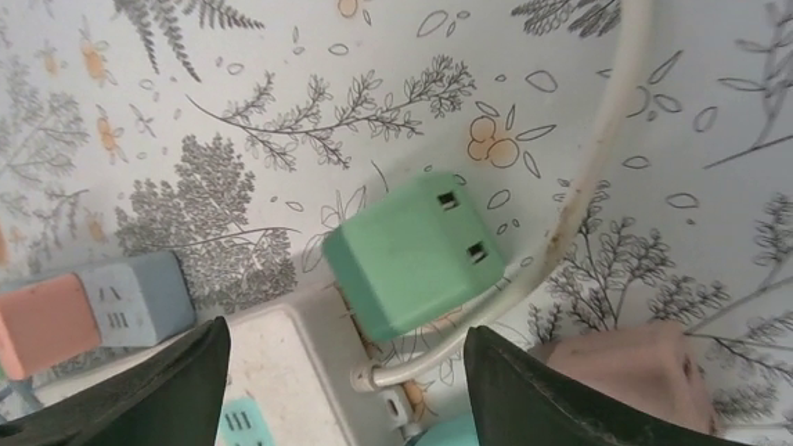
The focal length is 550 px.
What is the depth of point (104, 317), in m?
0.28
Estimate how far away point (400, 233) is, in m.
0.16
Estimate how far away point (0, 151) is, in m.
0.36
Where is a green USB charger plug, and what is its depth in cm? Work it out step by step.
Pixel: (413, 255)
Edges: (343, 293), (480, 218)
Apparent size = sqrt((480 - 343)^2 + (293 - 218)^2) = 156 px
Real size ≈ 5.0 cm
Depth = focal length * real size / apparent size = 550 * 5.0 / 156 = 17.6 cm
